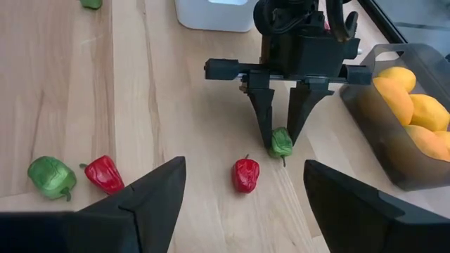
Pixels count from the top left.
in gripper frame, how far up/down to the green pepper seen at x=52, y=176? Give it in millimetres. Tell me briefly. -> Go 50 mm down.
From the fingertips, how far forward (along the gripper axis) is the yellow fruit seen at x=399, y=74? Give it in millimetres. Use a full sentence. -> The forward distance from the fingertips along the approach axis to the yellow fruit seen at x=399, y=74 is 255 mm.
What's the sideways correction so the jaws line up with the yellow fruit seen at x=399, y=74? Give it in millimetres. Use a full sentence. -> The horizontal offset in the image from the tool tip to the yellow fruit seen at x=399, y=74 is 253 mm right.
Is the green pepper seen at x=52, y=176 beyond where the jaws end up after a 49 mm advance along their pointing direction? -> yes
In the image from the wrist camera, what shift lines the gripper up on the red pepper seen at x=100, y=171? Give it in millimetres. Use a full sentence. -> The in-plane displacement between the gripper axis and the red pepper seen at x=100, y=171 amounts to 123 mm left and 51 mm down.
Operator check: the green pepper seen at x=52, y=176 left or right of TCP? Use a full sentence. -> To grasp the green pepper seen at x=52, y=176, the jaws have to slide left.
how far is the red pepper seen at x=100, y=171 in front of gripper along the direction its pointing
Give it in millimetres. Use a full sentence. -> Ignoring sideways offset, the red pepper seen at x=100, y=171 is ahead of the fingertips along the gripper's pointing direction by 79 mm.
